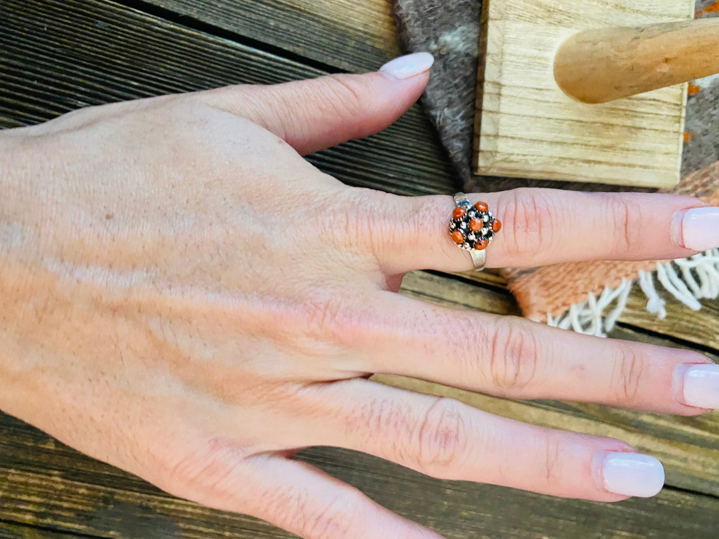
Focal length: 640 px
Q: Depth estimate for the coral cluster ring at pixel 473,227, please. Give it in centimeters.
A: 15.0 cm
